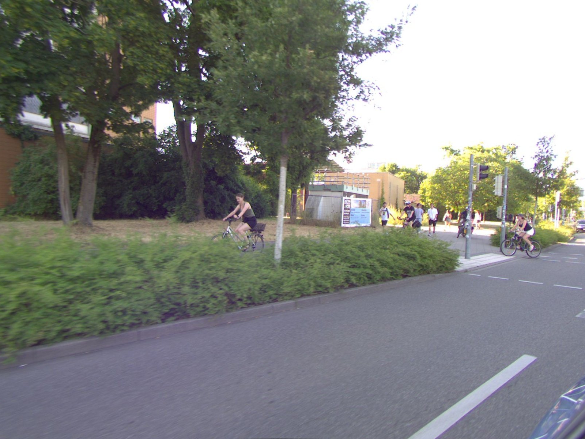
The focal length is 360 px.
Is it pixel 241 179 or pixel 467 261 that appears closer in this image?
pixel 467 261

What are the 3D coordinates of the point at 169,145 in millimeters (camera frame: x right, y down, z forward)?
(-7924, -4571, 23134)

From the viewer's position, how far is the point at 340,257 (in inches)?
271

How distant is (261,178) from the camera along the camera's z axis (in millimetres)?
14954

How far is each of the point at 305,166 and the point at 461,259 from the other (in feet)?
23.8

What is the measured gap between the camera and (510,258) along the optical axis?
13014 mm

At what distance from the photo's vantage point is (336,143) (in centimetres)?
634

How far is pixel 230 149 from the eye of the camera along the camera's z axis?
13.0 m

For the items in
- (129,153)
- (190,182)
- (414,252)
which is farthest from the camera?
(129,153)

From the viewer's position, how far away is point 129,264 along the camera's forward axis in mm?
4703

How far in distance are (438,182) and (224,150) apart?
1213 inches

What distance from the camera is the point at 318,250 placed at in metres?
6.71

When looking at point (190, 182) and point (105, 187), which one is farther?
point (105, 187)

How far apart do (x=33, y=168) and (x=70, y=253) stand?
17251mm

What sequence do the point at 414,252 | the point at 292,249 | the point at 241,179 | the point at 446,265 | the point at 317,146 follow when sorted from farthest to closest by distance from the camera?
the point at 241,179
the point at 446,265
the point at 414,252
the point at 292,249
the point at 317,146

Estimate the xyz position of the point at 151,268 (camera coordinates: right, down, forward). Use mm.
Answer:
(-1888, 637, 4821)

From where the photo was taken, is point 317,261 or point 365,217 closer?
point 317,261

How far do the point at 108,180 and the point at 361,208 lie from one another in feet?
51.9

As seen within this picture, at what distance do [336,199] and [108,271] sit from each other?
19.9 m

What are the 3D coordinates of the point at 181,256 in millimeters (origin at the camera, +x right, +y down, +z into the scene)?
(-1472, 477, 4757)

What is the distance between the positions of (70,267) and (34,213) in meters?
19.3

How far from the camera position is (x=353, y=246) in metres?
7.17

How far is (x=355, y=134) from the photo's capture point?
6.51 m
